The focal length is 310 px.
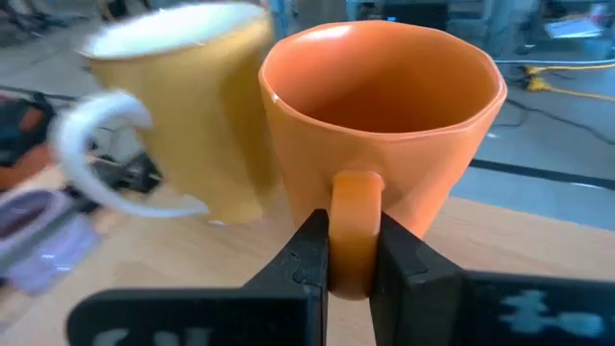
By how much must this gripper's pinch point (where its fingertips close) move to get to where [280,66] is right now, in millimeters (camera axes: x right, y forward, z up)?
(-22, 17, 62)

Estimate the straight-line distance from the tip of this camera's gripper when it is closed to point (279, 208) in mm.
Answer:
109

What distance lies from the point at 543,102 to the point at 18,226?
7.185 feet

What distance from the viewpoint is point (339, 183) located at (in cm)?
9.3

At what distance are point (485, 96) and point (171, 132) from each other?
141 mm

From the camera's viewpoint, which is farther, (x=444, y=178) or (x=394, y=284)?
(x=444, y=178)

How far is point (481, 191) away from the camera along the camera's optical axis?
131.5cm

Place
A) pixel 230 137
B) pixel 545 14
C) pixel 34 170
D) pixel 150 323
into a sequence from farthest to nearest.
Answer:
pixel 545 14, pixel 34 170, pixel 230 137, pixel 150 323

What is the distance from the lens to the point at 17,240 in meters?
0.288

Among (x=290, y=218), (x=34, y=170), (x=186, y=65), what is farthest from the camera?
(x=34, y=170)

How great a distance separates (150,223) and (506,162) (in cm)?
157.3

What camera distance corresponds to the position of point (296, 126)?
9.6cm

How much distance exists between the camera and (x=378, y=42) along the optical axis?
5.48 inches

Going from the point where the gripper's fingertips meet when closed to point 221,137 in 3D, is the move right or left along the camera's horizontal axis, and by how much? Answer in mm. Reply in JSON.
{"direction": "left", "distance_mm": 56}

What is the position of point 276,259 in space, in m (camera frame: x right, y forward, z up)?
(-0.007, 0.071, -0.019)

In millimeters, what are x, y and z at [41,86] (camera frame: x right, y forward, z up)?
(-2384, 2769, 797)

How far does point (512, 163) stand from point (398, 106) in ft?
5.040

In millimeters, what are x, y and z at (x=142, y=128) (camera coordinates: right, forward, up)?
(-84, 157, 24)

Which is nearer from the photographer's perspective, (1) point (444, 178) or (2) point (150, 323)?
(2) point (150, 323)

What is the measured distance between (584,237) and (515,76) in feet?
7.344

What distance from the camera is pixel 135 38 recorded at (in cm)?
16.6

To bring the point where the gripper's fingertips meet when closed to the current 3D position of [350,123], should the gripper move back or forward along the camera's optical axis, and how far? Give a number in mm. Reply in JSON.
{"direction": "forward", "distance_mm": 52}

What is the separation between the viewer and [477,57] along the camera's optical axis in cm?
11.7

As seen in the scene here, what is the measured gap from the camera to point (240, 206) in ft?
0.661

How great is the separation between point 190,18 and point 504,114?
6.233ft

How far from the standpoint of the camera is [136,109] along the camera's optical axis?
0.148 metres
